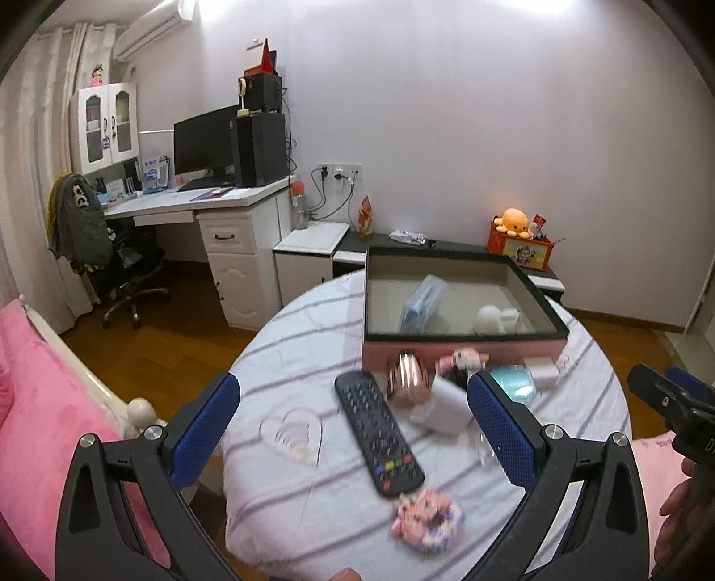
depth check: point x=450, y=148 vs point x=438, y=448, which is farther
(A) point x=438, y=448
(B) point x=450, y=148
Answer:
(B) point x=450, y=148
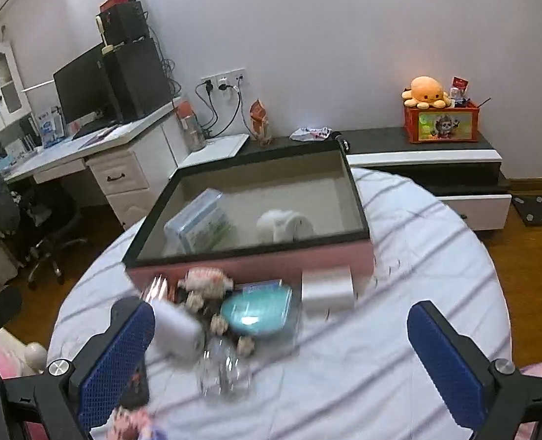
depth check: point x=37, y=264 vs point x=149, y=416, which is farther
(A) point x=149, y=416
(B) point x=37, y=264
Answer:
(B) point x=37, y=264
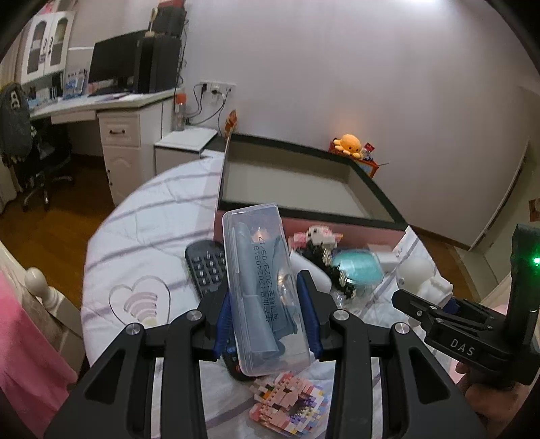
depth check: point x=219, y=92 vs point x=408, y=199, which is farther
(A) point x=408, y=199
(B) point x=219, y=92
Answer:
(A) point x=408, y=199
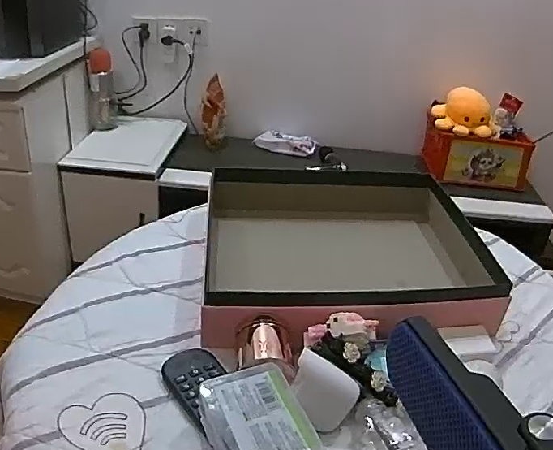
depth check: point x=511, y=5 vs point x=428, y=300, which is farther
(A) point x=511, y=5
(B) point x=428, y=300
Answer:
(A) point x=511, y=5
